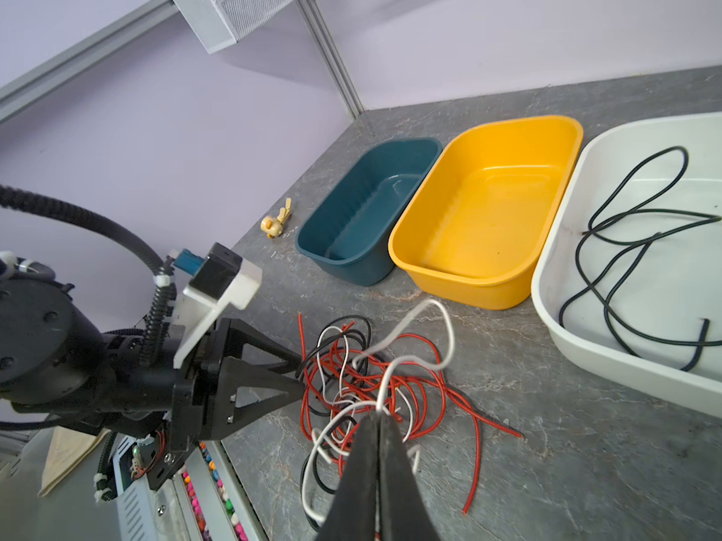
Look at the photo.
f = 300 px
> Of point (x=589, y=336) and point (x=379, y=245), which is a longer way from the camera? Answer in a sentence.
Point (x=379, y=245), it's more distant.
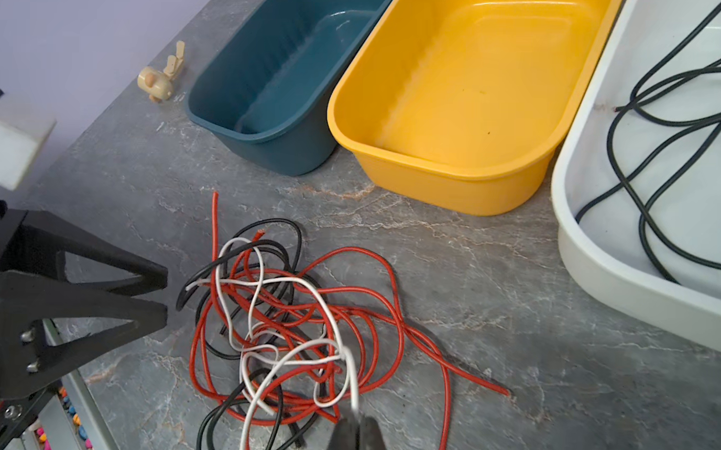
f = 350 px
> Of point (x=181, y=120) and point (x=603, y=96), which is a longer way from the camera? Answer in a sentence.
Point (x=181, y=120), it's more distant.
